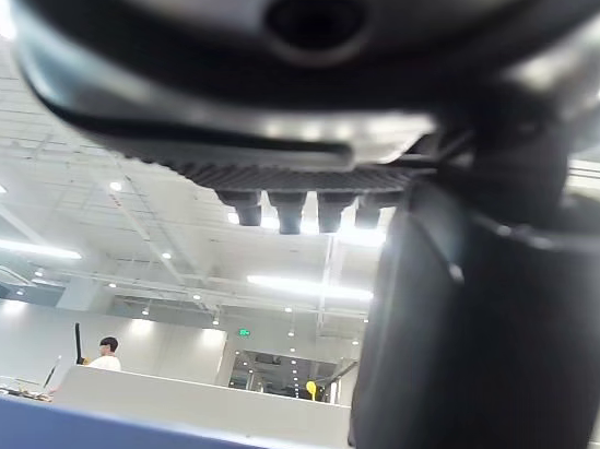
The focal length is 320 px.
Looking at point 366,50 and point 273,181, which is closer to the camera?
point 366,50

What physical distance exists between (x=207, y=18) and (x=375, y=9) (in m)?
0.021

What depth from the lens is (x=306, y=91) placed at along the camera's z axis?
47 mm

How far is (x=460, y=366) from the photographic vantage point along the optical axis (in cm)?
4.4

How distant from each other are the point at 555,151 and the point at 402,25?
2.7 centimetres

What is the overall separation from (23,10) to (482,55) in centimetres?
5.7

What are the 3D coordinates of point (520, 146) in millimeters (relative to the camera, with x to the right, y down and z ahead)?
(31, -11, 47)

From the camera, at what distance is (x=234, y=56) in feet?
0.152

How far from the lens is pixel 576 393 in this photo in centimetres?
4.0

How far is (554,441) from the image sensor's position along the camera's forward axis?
0.040 meters

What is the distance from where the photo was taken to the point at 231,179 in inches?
2.83

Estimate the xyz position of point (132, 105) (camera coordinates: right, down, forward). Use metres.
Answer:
(-0.024, -0.017, 0.049)

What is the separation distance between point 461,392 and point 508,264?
0.063ft

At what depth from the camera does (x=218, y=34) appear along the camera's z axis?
0.045 meters

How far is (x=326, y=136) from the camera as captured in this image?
0.053 meters

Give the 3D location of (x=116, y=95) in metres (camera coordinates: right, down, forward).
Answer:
(-0.026, -0.018, 0.048)

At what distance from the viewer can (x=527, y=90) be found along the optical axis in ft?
0.146

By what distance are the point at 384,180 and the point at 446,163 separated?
0.059 ft

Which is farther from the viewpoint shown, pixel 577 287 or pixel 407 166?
pixel 407 166
